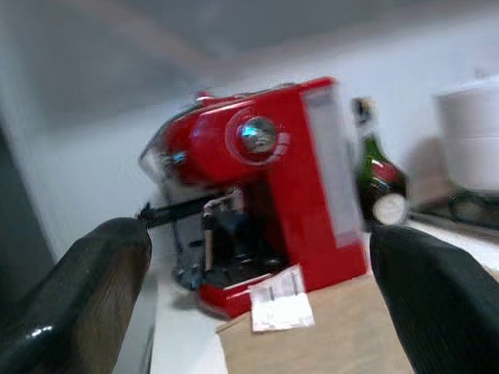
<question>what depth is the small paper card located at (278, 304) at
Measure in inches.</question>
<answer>~17.0in</answer>
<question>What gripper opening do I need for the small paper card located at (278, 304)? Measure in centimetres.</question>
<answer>~7.0cm</answer>
